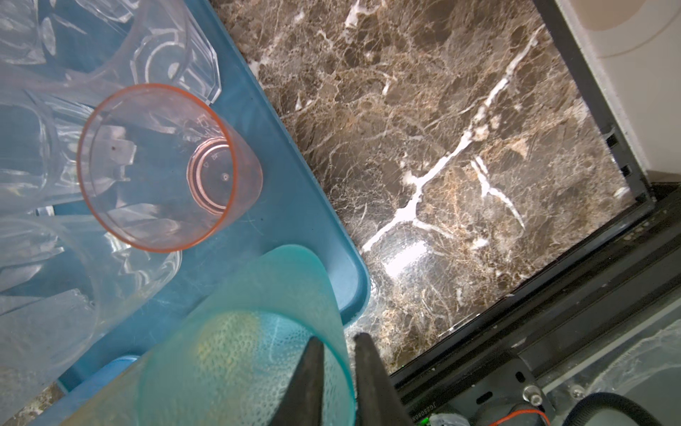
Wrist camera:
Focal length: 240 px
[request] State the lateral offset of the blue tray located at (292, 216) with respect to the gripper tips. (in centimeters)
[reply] 4 centimeters to the left
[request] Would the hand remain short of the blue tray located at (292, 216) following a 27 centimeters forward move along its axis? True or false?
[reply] false
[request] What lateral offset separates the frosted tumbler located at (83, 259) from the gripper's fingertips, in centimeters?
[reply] 13 centimeters to the left
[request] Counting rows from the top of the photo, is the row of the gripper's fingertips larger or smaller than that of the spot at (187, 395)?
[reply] smaller
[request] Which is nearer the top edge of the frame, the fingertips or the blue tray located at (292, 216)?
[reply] the blue tray located at (292, 216)
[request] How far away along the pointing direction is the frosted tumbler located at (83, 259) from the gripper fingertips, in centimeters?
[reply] 3 centimeters
